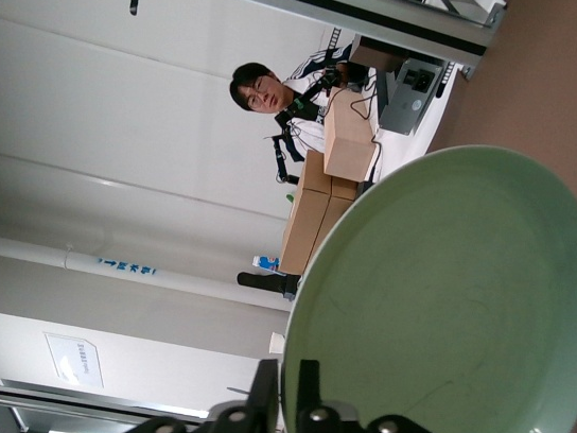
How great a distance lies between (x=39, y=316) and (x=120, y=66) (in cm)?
163.0

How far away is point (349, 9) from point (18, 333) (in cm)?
309.9

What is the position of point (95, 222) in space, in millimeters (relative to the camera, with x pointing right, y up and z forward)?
(-1299, -42, 2846)

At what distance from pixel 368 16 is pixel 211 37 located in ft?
6.311

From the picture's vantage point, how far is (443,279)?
174 millimetres

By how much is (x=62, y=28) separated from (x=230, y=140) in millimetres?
1007

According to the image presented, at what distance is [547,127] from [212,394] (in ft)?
9.822

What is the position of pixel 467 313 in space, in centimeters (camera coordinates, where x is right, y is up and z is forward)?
(8.0, -4.3, 17.7)

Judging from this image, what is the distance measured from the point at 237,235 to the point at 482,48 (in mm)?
2436

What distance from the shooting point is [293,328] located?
0.500ft

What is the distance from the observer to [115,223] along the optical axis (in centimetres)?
283.4

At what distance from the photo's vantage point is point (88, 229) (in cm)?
288.7

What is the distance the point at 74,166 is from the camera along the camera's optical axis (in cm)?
262.8

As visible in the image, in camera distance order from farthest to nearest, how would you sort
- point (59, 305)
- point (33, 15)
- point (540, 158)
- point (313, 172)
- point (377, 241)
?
1. point (59, 305)
2. point (33, 15)
3. point (313, 172)
4. point (540, 158)
5. point (377, 241)

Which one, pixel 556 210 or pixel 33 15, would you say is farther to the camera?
pixel 33 15

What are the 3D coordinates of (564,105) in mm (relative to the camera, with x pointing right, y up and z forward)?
(191, 77, 274)

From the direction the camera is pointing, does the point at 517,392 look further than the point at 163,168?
No

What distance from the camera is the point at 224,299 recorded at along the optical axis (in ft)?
9.531

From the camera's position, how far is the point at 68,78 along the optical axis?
7.645ft

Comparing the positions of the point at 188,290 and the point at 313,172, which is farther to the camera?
the point at 188,290

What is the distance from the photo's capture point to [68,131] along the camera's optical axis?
8.226ft

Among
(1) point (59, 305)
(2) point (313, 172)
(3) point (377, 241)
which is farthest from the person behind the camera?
(1) point (59, 305)

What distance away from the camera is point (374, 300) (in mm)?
168
